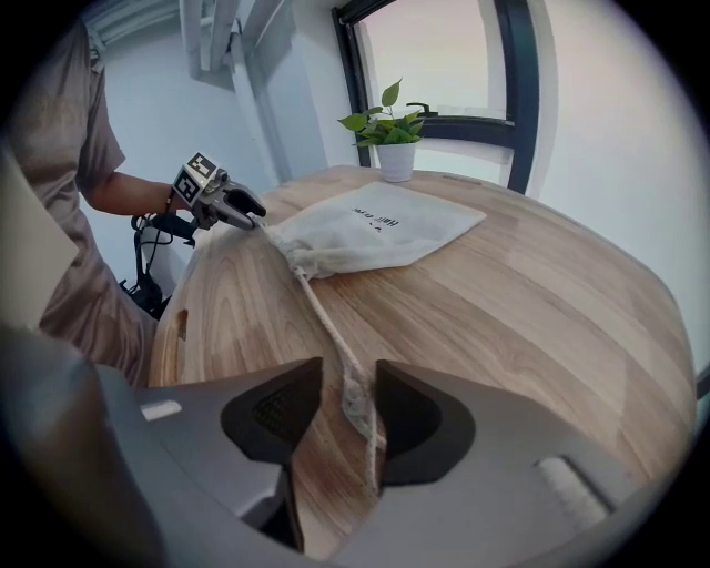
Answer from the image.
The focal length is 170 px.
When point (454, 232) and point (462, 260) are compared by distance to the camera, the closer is point (462, 260).
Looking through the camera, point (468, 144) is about 0.52 m away.
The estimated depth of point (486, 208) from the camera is 0.24 m.
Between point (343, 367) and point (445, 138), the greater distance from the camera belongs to point (445, 138).
